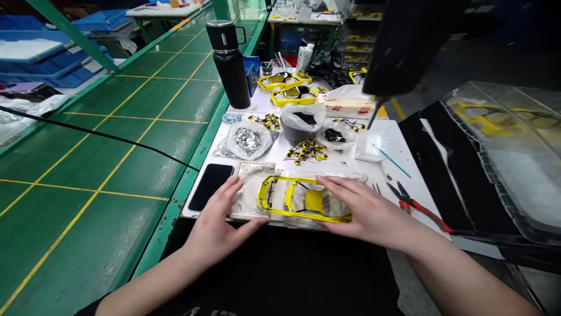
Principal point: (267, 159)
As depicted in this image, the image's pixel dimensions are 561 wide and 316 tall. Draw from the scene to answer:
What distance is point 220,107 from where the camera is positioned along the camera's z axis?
21.51 inches

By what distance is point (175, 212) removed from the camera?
341 mm

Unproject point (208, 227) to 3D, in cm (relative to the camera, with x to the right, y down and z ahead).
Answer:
(-9.0, 13.8, 21.2)

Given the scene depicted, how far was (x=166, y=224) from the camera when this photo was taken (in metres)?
0.331

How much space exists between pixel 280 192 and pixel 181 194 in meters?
0.261

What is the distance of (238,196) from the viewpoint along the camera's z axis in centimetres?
29.1

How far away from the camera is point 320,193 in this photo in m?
0.318

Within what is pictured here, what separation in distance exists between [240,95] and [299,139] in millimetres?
293

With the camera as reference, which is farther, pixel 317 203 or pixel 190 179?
pixel 190 179

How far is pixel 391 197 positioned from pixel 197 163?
53.4 cm

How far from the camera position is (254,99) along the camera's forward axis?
1.877 feet

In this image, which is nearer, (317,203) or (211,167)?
(317,203)

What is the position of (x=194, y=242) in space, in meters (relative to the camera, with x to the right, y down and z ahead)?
(-0.109, 0.166, 0.209)

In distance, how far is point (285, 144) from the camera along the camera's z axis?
0.432 metres

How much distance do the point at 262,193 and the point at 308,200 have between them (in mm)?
112

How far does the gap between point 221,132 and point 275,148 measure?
194 mm

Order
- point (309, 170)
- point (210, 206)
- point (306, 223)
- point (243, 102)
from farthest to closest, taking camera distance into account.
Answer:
1. point (243, 102)
2. point (309, 170)
3. point (306, 223)
4. point (210, 206)

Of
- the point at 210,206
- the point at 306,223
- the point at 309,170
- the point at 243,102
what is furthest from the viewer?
the point at 243,102

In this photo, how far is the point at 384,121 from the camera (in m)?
0.484

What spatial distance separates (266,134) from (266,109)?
21.1cm

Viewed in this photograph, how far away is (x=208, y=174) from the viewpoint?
37.7cm

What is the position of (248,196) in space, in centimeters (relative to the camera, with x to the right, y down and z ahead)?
(-3.9, 10.6, 30.1)
